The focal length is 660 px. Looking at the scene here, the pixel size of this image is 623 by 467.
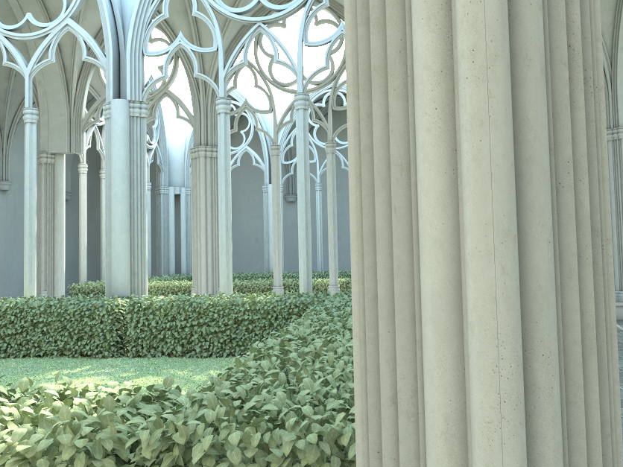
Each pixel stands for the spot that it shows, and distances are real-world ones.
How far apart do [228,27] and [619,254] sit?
387 inches

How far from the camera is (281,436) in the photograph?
2.29 metres

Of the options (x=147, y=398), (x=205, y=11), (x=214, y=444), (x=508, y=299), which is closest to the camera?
(x=508, y=299)

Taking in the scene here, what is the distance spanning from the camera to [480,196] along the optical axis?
5.02 ft

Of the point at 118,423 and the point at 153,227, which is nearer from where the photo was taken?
the point at 118,423

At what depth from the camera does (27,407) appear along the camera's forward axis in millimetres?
2793

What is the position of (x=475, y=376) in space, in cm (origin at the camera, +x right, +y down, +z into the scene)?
(38, 33, 153)

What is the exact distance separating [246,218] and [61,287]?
42.6ft

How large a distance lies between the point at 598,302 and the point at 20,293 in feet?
74.8

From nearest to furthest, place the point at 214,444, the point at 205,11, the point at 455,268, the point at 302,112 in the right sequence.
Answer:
the point at 455,268, the point at 214,444, the point at 302,112, the point at 205,11

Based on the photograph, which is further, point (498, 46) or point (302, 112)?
point (302, 112)

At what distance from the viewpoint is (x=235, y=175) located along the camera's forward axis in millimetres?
28311

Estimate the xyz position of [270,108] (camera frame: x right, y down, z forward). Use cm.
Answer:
(-96, -292, 1532)

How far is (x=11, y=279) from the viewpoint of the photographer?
21463 mm

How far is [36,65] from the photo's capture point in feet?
36.1

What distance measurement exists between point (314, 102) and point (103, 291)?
1214 cm

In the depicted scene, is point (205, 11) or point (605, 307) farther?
point (205, 11)

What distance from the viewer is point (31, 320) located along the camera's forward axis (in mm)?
9961

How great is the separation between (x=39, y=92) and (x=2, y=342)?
7.79 meters

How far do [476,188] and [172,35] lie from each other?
14471 mm

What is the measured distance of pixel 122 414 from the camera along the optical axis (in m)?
2.61

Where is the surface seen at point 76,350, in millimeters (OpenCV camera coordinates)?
(-3478, 1728, 9857)

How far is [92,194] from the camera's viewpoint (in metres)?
27.2
